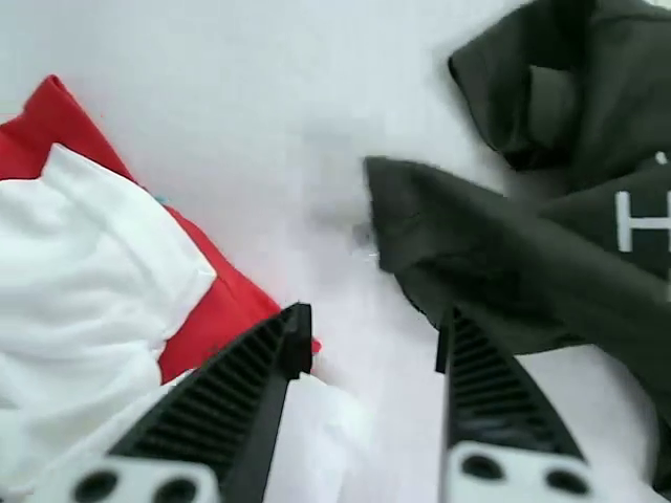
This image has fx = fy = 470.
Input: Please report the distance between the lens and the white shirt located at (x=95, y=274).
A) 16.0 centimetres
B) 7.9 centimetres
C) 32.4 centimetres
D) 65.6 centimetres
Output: A)
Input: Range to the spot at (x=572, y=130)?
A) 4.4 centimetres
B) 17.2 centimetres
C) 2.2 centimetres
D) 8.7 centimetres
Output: B)
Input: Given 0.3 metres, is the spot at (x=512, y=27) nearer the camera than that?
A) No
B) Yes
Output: B)
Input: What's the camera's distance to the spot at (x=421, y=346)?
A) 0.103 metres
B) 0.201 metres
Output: B)
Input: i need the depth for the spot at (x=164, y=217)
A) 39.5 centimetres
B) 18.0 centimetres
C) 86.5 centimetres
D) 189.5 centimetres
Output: B)
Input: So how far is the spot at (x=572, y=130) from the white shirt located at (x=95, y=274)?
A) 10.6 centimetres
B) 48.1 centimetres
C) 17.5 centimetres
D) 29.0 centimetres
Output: C)
